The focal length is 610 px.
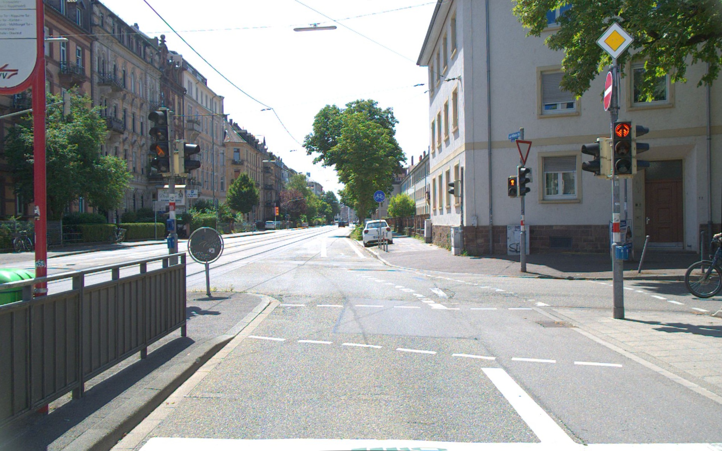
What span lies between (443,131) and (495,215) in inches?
282

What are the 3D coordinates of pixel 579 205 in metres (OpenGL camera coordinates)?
(7.68, 0.59, -21.93)

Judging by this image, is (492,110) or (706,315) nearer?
(706,315)

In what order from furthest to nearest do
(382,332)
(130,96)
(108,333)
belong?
1. (130,96)
2. (382,332)
3. (108,333)

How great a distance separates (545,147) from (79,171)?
26699 mm

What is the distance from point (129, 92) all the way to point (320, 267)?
44.6 meters

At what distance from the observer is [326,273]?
58.9 ft

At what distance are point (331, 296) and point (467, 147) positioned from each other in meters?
12.6

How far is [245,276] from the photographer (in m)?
16.4

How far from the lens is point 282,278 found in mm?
15947

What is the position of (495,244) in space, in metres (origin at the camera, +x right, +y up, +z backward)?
(4.87, -0.80, -22.95)

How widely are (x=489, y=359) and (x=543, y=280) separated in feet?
29.3

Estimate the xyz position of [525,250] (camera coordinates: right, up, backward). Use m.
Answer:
(5.80, -1.00, -22.24)

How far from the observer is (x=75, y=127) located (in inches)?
1439

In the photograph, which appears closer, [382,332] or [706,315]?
[382,332]

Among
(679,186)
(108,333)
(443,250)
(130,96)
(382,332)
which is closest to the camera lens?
(108,333)

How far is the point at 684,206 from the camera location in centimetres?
2091

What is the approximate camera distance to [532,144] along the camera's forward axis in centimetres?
2250

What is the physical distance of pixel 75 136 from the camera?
35.8 meters

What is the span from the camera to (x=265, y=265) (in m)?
20.5

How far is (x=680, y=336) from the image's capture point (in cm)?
812

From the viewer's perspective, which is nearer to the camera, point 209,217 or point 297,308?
point 297,308

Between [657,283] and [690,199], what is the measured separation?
26.2ft
